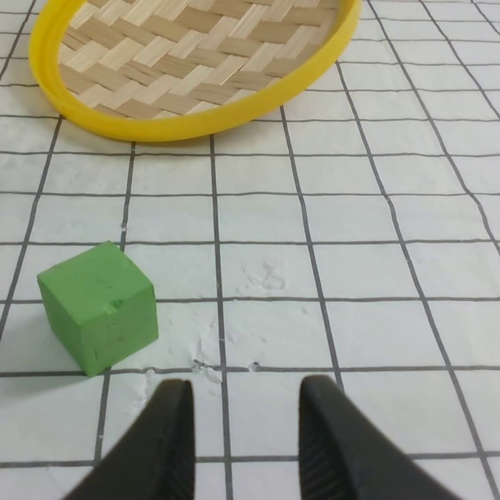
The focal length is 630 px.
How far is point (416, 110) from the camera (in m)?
0.427
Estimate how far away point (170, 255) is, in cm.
31.4
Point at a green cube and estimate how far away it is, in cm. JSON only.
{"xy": [98, 305], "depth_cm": 24.1}
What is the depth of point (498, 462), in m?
0.237
